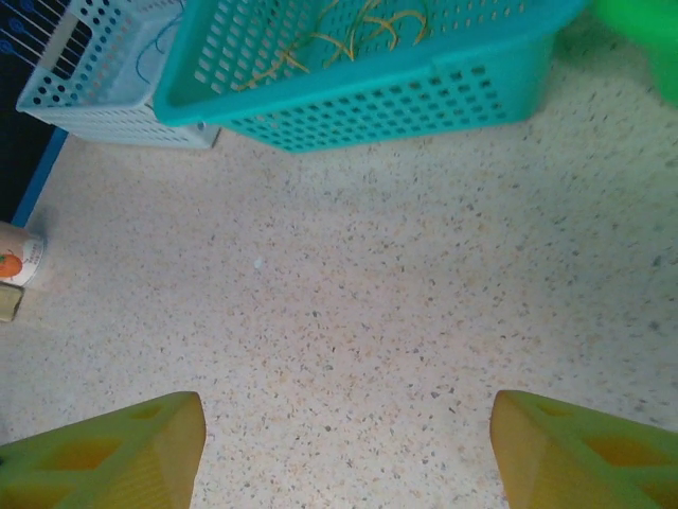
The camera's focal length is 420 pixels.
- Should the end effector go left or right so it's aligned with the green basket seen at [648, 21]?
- Should be right.
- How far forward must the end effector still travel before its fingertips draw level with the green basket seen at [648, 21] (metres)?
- Close to 0.094 metres.
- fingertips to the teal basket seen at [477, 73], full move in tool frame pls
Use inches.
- It's 2.5 inches to the right, 2.5 inches up and 5.7 inches forward in the gripper's frame.
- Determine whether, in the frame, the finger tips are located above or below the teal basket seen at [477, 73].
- In the frame, the finger tips are below the teal basket seen at [477, 73].
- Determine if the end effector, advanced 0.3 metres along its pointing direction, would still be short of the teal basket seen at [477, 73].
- No
